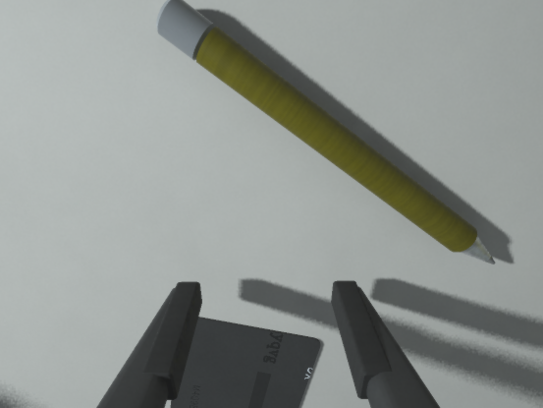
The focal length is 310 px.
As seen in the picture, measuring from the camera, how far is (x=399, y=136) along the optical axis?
89mm

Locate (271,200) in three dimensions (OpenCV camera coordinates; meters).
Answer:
(0.000, -0.001, 0.096)

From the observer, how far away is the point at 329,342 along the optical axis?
117 mm

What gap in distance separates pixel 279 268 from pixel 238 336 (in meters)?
0.034

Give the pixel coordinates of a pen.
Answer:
[314,126]

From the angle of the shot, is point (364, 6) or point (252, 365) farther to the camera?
point (252, 365)

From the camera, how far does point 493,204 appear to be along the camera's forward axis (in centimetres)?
9.6

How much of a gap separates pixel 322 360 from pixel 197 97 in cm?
10.6

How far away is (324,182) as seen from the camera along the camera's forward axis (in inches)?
3.70

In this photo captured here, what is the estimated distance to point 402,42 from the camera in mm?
80

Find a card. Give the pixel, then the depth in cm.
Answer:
[241,384], 12.5 cm

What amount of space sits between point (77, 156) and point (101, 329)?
0.224 ft

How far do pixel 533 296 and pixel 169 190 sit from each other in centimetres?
12.9

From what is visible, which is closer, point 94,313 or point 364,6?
point 364,6

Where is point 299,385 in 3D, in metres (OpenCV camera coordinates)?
(0.012, 0.074, 0.124)

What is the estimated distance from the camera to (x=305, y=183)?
0.094m

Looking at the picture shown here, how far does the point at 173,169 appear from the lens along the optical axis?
0.093m

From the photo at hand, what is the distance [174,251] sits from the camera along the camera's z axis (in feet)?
0.340
